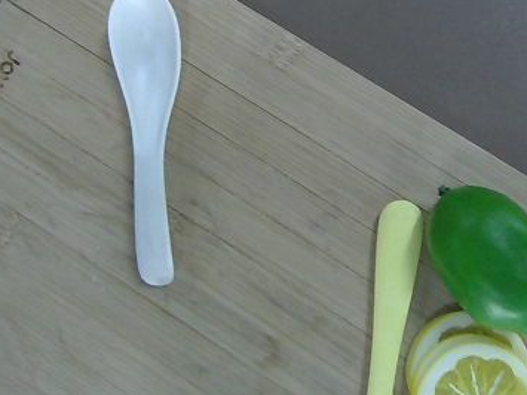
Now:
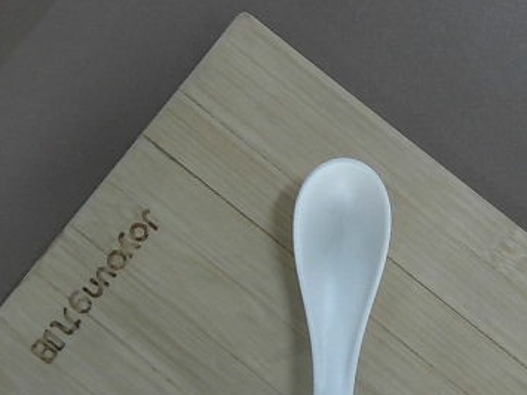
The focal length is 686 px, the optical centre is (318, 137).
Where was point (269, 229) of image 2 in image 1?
[101, 55]
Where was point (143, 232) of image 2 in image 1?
[9, 67]
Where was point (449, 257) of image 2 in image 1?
[237, 60]
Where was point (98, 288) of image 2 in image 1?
out of view
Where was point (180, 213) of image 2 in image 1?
[35, 50]
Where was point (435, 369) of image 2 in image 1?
[235, 143]
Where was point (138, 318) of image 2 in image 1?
[11, 130]
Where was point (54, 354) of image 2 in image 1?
out of view
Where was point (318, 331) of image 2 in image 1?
[135, 116]
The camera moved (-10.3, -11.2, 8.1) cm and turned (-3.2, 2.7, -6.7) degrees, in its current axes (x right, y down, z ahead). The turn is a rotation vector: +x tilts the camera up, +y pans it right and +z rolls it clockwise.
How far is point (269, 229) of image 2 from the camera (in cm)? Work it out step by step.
Match in image 1: (101, 55)
Lens distortion: small
Corrected for the turn = (101, 55) rotated by (3.2, -2.7, 6.7) degrees = (76, -13)
Parallax in y = -13 - 229 = -242 px
Pixels from centre = -13 - 137 = -150 px
Depth = (focal length · move down - pixels from centre · move ahead) / parallax = (686 · (-11.2) - (-150) · 8.1) / (-242) = (-7683.2 - (-1215)) / (-242) = -6468.2 / (-242) = 26.7 cm
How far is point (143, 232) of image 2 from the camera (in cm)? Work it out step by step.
Match in image 1: (9, 67)
Lens distortion: small
Corrected for the turn = (9, 67) rotated by (3.2, -2.7, 6.7) degrees = (-21, -13)
Parallax in y = -13 - 232 = -245 px
Pixels from centre = -13 - 137 = -150 px
Depth = (focal length · move down - pixels from centre · move ahead) / parallax = (686 · (-11.2) - (-150) · 8.1) / (-245) = (-7683.2 - (-1215)) / (-245) = -6468.2 / (-245) = 26.4 cm
